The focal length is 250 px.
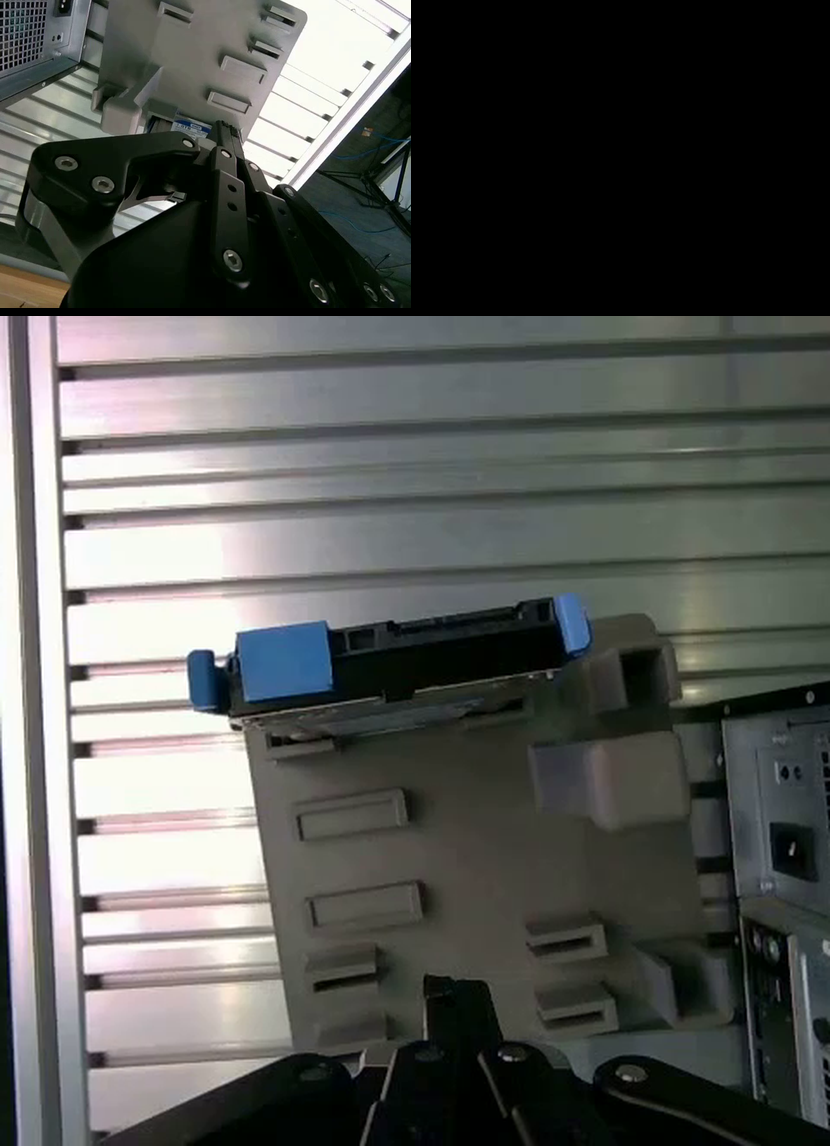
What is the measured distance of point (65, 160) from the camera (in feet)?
0.254

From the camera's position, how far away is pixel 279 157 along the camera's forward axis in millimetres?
390

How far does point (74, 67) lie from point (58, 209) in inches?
11.30

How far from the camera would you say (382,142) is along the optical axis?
1258 millimetres

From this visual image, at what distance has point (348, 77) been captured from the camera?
32.3cm

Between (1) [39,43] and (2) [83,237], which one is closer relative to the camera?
(2) [83,237]

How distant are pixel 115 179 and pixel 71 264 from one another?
2.6 centimetres

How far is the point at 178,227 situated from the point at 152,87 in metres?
0.257

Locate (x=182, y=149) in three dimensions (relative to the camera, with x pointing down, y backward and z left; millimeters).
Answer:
(-1, -110, 10)

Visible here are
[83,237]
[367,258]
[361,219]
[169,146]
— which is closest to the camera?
[83,237]

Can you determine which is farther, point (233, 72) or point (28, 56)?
point (233, 72)

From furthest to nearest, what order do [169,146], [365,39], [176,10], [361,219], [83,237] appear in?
[361,219] → [365,39] → [176,10] → [169,146] → [83,237]

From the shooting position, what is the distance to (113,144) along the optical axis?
0.094 m

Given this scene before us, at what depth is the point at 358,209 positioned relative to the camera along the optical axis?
1489 millimetres

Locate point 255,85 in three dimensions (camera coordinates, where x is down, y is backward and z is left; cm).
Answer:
(-8.6, -32.4, -6.4)

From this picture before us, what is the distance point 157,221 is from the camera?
76 millimetres

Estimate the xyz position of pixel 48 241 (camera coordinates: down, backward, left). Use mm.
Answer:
(27, -77, 48)

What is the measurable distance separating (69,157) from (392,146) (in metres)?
1.525

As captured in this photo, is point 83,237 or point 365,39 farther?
point 365,39

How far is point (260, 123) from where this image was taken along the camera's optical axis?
0.362 meters

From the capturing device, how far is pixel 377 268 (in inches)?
70.14

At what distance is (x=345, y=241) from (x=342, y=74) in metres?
0.286
